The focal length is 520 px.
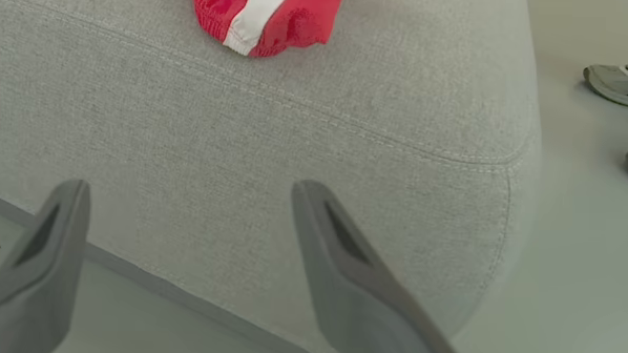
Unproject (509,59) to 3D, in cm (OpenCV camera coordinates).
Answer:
(15.0, -9.2, 42.9)

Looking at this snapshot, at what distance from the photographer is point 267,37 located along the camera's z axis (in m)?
0.317

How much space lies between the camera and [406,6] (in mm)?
418

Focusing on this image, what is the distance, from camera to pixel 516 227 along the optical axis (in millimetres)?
388

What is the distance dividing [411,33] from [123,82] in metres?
0.215

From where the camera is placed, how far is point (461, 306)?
40.7 cm

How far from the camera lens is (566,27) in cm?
145.7

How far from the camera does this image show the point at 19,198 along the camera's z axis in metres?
0.441

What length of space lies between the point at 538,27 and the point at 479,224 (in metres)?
1.209

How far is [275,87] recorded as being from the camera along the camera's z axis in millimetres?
345

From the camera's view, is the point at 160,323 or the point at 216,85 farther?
the point at 160,323

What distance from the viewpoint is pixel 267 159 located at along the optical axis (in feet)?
1.155

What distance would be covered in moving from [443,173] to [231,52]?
16.0cm

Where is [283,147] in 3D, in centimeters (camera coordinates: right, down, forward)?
(-2.0, -2.0, 34.9)

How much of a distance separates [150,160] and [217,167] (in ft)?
0.177

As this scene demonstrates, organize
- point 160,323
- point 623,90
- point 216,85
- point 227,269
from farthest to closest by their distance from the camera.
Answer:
point 623,90, point 160,323, point 227,269, point 216,85

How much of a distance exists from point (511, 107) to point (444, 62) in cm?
5.6

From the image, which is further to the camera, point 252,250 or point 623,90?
point 623,90

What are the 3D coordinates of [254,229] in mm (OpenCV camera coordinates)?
(-43, 38, 381)

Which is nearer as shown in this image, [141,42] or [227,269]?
[141,42]

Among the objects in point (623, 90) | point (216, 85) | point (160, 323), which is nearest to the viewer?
point (216, 85)

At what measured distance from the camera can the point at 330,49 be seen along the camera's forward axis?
36.0cm

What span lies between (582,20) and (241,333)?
54.55 inches
